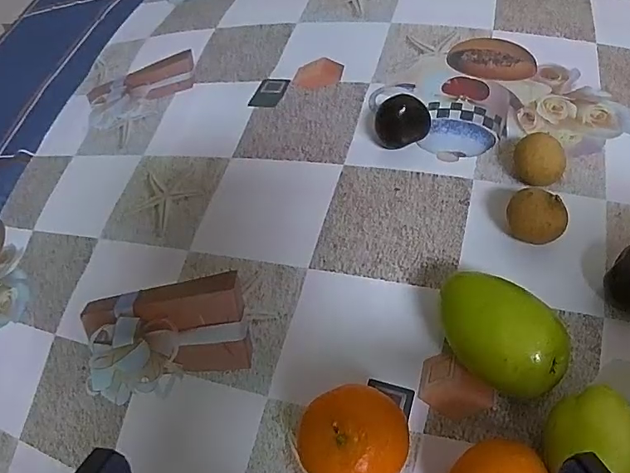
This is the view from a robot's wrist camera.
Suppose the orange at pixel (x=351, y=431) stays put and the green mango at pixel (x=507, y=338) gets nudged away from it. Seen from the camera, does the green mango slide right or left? right
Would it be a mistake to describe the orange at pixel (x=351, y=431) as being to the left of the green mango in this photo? no
